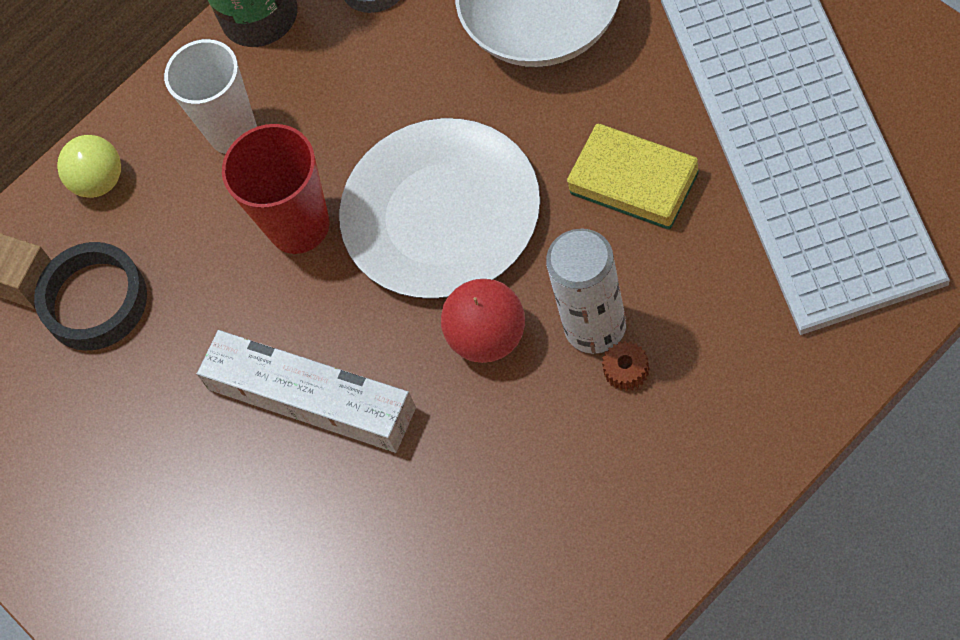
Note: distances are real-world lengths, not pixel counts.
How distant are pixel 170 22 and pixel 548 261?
1.002 metres

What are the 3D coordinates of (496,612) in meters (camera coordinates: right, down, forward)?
(0.013, 0.234, 1.527)

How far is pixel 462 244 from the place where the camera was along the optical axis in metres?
1.668

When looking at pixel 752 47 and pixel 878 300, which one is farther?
pixel 752 47

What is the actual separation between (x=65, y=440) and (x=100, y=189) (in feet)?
0.766

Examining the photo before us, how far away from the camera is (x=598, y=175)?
65.02 inches

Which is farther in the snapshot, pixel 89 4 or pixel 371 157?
pixel 89 4

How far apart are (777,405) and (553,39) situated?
0.413 m

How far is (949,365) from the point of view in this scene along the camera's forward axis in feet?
7.969

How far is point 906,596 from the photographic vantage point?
231.2cm

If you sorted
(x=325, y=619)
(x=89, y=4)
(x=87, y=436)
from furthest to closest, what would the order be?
(x=89, y=4) > (x=87, y=436) > (x=325, y=619)

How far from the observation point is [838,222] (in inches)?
63.42

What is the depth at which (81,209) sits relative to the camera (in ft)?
5.735

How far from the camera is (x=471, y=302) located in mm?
1574

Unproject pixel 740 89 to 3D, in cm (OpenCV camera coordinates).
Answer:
(22.9, -20.3, 167.6)

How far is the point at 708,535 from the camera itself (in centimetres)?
152.7

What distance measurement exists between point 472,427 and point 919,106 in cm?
48.2
